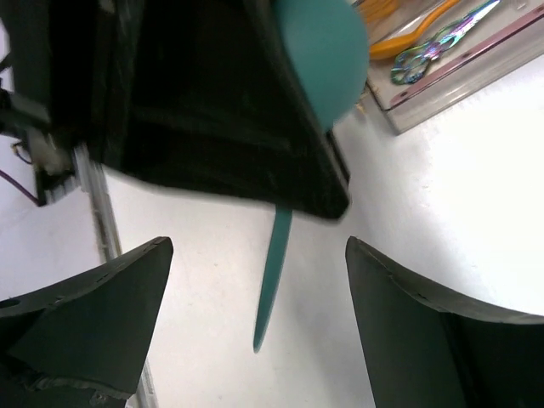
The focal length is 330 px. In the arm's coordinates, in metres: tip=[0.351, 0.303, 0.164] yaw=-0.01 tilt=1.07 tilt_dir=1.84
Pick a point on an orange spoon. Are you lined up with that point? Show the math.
Orange spoon: at (388, 48)
Where the gripper would land, going straight down: (344, 246)
Gap right in the picture ≈ 0.044 m
Gap up in the picture ≈ 0.151 m
Picture right, in the arm's axes = (cos(yaw), sin(yaw)) = (cos(-0.01), sin(-0.01)) = (1.000, -0.010)
Picture up, in the arm's axes = (-sin(yaw), cos(yaw)) = (0.010, 1.000)
Move = gap right × picture right + gap up × picture up = 0.044 × (1.000, -0.010) + 0.151 × (0.010, 1.000) = (0.046, 0.151) m
Target = tip + move = (0.351, 0.303) + (0.046, 0.151) = (0.397, 0.454) m
Distance to move = √(0.046² + 0.151²) = 0.158 m
Lined up (within 0.02 m)? 0.158 ≥ 0.02, so no
